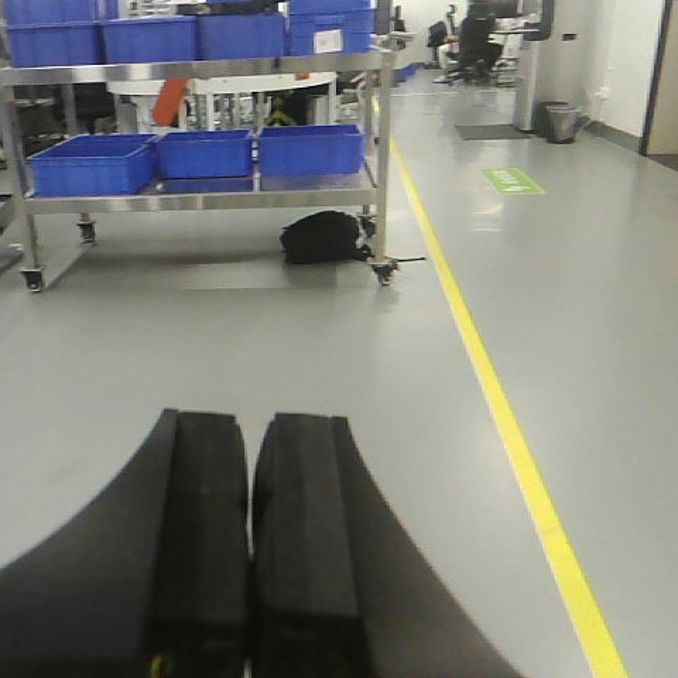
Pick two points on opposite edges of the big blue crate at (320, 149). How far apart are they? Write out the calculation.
Actual span ≈ 43.0 cm
Endpoints: (258, 152), (363, 148)
Span in pixels = √((363 − 258)² + (152 − 148)²) = 105 px
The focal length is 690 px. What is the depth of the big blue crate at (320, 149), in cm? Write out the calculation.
Depth = focal length × actual span ÷ span in pixels = 690 × 43.0 ÷ 105 = 282.6 cm
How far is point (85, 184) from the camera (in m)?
2.71
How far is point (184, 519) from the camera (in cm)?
8.9
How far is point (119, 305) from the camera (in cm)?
263.4
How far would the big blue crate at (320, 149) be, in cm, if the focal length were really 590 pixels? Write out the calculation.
Depth = focal length × actual span ÷ span in pixels = 590 × 43.0 ÷ 105 = 241.6 cm
